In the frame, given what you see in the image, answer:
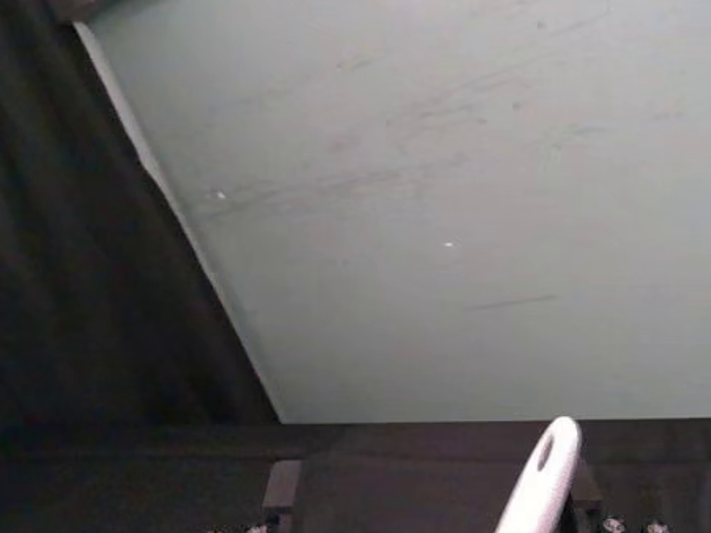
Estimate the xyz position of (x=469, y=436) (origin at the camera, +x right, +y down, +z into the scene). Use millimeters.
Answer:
(83, 124, 453)

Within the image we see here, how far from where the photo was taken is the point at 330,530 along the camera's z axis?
425 millimetres

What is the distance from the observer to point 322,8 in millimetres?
722

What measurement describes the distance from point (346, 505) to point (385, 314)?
0.453 meters

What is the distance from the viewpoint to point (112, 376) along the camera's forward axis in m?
0.968

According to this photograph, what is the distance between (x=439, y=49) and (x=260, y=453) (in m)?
0.458

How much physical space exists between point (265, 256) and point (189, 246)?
0.125 metres

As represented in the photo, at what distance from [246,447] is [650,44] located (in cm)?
54.0

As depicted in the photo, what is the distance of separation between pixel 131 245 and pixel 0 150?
0.214 metres

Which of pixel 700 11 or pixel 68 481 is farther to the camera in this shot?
pixel 68 481

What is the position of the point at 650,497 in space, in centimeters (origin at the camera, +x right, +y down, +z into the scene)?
(16.7, 13.1, 34.4)

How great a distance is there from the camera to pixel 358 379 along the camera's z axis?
0.964 m

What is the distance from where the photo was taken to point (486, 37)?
64.8 cm

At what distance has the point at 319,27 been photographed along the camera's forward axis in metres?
0.735

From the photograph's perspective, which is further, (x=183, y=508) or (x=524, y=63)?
(x=524, y=63)

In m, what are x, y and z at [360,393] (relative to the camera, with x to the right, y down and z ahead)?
(0.008, 0.197, 0.974)

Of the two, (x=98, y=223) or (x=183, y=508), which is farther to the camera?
(x=98, y=223)

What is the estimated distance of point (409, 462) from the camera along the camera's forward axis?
452 millimetres

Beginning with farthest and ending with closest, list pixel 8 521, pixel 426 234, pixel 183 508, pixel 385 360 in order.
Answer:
pixel 385 360
pixel 426 234
pixel 8 521
pixel 183 508

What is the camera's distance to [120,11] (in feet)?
2.843

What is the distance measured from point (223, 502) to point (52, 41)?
704mm

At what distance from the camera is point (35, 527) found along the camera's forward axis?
597 mm

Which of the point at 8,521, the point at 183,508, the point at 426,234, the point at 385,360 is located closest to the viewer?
the point at 183,508
